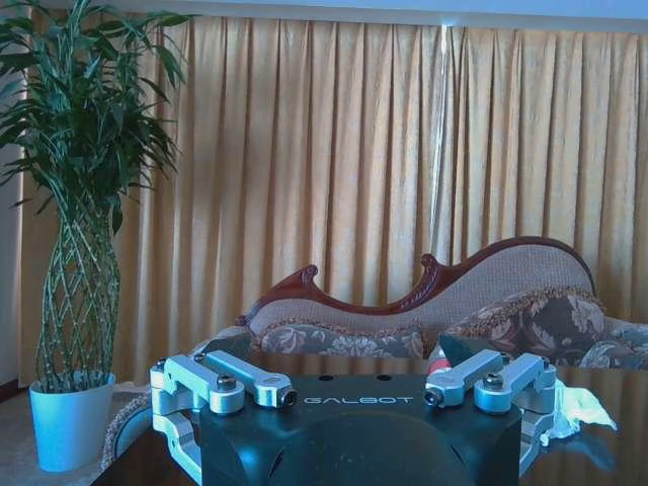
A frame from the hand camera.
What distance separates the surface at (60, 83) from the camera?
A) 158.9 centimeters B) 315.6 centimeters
A) 158.9 centimeters
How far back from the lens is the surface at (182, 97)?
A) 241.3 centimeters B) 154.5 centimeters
A) 241.3 centimeters
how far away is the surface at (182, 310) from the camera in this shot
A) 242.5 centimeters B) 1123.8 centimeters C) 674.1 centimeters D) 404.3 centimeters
A) 242.5 centimeters
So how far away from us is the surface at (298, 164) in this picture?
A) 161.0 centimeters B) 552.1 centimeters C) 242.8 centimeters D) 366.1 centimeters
C) 242.8 centimeters
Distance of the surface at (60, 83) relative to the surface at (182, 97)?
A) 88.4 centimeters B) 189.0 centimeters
A) 88.4 centimeters
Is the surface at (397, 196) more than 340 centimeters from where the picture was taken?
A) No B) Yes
A) No
